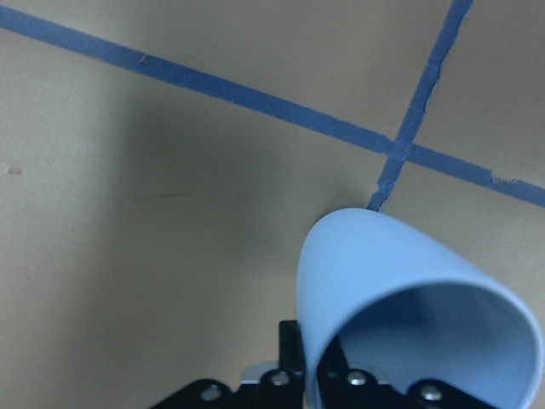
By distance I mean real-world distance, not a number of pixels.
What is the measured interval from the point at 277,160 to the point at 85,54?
10.6 cm

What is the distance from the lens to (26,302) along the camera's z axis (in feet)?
0.74

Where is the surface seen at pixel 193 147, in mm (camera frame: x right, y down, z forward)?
(-42, -30, 205)

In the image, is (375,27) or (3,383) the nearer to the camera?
(375,27)

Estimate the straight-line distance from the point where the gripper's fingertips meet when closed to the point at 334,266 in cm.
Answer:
4.3

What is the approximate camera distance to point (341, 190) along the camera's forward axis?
8.50 inches

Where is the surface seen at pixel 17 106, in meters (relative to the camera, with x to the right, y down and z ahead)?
(-0.128, -0.049, 0.195)

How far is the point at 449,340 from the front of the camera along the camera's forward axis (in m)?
0.16

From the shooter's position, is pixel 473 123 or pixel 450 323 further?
pixel 473 123

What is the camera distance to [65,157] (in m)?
0.20

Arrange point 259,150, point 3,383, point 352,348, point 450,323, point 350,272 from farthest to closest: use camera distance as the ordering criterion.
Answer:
point 3,383 > point 259,150 > point 352,348 > point 450,323 > point 350,272

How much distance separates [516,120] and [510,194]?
0.04 meters

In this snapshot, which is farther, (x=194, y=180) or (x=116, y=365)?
(x=116, y=365)

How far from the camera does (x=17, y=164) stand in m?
0.20

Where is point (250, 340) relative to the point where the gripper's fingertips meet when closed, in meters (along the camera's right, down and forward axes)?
(-0.027, 0.024, 0.080)

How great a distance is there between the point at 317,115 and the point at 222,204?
69 millimetres

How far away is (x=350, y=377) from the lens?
0.370 feet

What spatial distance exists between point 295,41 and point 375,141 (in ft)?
0.21

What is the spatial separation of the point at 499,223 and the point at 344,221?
0.11 m

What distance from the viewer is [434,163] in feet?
0.70

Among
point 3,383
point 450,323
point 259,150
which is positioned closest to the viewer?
point 450,323

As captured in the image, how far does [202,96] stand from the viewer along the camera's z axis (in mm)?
198

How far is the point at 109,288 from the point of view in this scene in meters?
0.23

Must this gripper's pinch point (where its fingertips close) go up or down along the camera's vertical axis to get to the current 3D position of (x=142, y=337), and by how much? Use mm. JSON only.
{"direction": "down", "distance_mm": 21}

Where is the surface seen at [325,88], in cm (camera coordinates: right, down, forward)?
(2.6, -6.0, 20.0)

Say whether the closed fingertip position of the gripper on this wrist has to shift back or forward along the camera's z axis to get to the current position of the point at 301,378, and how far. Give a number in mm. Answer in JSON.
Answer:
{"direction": "back", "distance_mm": 44}

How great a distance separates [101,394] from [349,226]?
0.635 feet
